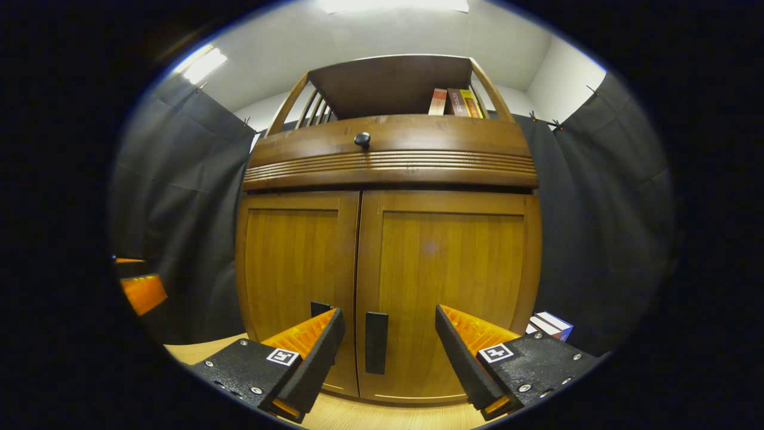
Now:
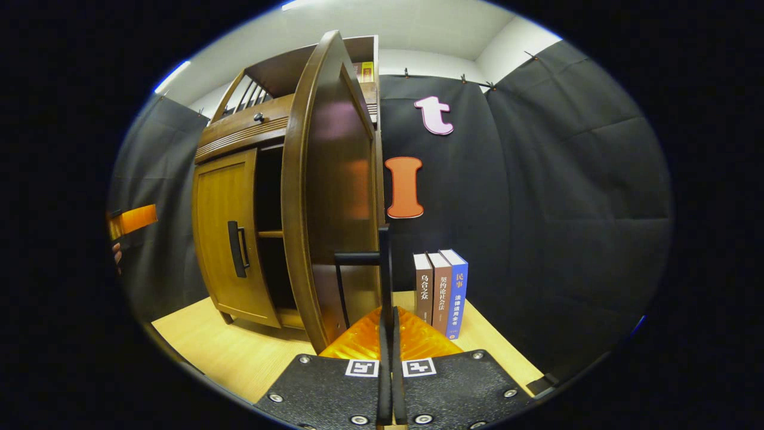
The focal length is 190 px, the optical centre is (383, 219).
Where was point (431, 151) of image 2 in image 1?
hidden
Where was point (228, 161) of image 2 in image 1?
[303, 202]
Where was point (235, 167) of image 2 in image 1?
[317, 214]
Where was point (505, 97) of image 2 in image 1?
[574, 138]
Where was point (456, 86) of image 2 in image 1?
[529, 125]
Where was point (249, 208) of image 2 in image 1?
[347, 285]
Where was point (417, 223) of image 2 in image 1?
hidden
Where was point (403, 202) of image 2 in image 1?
hidden
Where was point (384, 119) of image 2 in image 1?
hidden
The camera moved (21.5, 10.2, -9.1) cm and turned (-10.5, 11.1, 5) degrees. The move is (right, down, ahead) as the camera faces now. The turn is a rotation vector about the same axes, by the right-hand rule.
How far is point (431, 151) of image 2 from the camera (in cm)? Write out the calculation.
Match in image 1: hidden, so can't triangulate
Depth ≈ 87.9 cm
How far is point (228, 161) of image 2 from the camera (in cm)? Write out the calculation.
Match in image 1: (303, 202)
Lens distortion: too large to triangulate
Depth ≈ 36.4 cm
